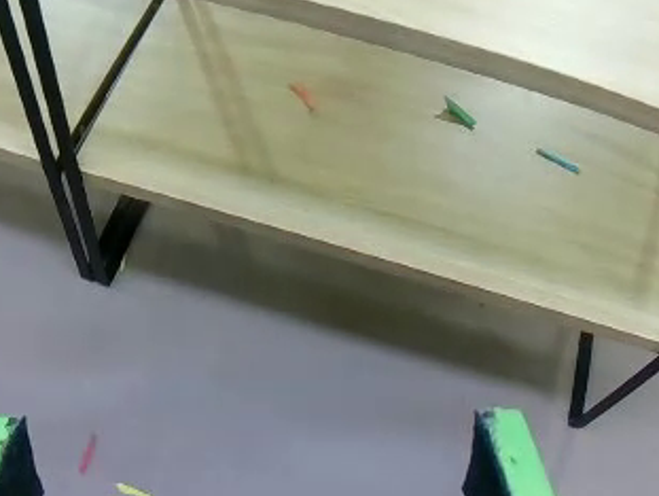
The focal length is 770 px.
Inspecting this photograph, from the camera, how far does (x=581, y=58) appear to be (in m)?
0.30

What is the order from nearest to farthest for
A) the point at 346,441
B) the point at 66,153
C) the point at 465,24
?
the point at 465,24 < the point at 66,153 < the point at 346,441

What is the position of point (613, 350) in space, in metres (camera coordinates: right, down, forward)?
(0.244, 0.088, 0.623)

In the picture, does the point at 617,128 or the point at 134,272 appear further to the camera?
the point at 134,272

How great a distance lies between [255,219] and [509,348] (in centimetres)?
27.0

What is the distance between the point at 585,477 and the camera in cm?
56.9

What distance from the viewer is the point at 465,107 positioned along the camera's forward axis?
0.52m

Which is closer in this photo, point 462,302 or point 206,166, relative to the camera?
point 206,166

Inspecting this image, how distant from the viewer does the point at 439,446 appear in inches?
22.38

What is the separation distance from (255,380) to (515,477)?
47.4 cm

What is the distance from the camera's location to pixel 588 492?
563 millimetres

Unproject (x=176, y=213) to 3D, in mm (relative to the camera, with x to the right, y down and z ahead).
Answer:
(-128, -29, 634)

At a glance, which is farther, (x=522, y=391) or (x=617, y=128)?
(x=522, y=391)

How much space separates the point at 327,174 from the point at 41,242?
10.79 inches

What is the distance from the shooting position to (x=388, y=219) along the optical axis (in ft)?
1.53

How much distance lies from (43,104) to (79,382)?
0.768 ft

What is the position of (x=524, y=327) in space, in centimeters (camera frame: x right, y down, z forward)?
(16.3, 6.6, 62.4)

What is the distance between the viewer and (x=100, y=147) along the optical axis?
0.47 m

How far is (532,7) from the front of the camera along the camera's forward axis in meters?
0.31

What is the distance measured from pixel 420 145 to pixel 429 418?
0.21 metres

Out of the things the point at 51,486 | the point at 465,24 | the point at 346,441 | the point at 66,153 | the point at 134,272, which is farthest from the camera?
the point at 134,272

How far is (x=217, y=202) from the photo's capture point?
0.46 meters

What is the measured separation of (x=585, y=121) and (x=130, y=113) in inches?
12.54
